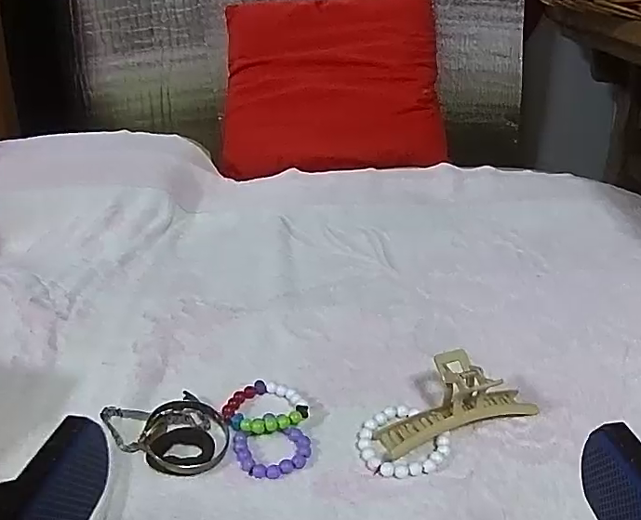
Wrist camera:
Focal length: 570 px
> Can you tell how far the spot at pixel x=569, y=105 is from the camera?
1.160 m
> Depth reading at the spot at pixel x=153, y=148?
0.863 m
> How far does the camera sit from the spot at pixel x=532, y=470?
0.348 m
> Which is closer: the spot at pixel x=208, y=478, the spot at pixel x=460, y=130?
the spot at pixel x=208, y=478
> What distance separates the spot at pixel x=95, y=55 from the camera?
1.157 m
> the depth at the spot at pixel x=143, y=506?
0.344 m
